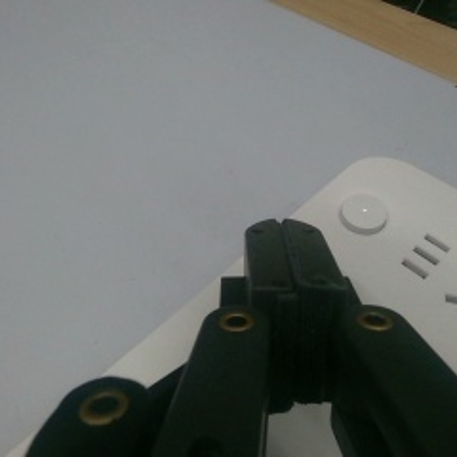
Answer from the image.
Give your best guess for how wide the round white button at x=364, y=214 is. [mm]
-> 14 mm
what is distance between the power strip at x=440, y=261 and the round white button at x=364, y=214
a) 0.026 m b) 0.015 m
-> a
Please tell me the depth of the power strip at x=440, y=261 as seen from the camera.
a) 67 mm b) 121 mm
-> b
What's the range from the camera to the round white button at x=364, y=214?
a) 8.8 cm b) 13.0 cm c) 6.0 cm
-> b
